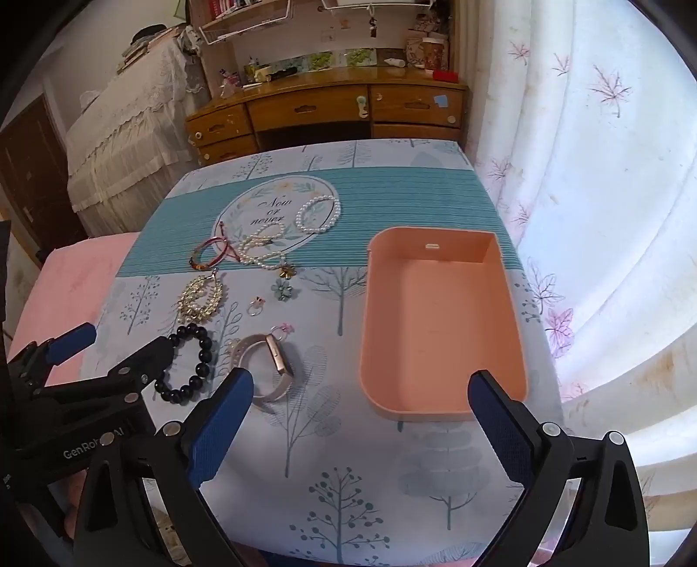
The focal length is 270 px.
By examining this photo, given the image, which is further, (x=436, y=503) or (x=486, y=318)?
(x=486, y=318)

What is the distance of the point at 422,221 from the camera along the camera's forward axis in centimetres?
33.5

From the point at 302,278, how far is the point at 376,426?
0.580 feet

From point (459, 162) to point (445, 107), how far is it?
1.825 feet

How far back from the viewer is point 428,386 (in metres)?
0.219

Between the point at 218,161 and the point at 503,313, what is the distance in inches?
52.29

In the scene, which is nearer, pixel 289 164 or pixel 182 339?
pixel 182 339

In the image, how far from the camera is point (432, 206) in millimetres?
353

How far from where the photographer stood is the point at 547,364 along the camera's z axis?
0.700 ft

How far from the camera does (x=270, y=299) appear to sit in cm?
28.5

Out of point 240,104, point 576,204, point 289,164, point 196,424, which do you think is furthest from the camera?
point 240,104

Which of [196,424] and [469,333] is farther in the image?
[469,333]

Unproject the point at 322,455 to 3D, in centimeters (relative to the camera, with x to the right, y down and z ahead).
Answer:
(-3.1, 12.9, 19.3)

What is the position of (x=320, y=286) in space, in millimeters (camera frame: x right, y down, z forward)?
(-42, -14, 289)

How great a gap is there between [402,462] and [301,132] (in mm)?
1123

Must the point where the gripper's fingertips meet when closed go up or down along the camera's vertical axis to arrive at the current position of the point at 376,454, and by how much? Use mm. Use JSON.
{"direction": "down", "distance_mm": 89}

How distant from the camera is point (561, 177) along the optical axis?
10.66 inches

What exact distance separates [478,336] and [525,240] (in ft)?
0.954

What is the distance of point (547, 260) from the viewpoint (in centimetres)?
36.0

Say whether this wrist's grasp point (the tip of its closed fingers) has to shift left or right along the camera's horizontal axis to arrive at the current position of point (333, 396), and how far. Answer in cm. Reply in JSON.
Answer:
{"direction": "left", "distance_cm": 2.4}

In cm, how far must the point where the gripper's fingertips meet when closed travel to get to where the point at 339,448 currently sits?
11.0

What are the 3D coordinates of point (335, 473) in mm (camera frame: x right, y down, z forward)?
(-20, 141, 184)

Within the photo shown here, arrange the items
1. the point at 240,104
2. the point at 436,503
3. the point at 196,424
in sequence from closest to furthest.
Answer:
the point at 196,424
the point at 436,503
the point at 240,104

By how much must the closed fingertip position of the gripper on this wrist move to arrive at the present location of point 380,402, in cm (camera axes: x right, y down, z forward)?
(1.7, 5.0, 8.5)

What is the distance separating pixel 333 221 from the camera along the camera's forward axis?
342 millimetres

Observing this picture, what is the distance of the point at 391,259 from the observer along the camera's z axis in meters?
0.285

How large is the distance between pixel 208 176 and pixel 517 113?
751 mm
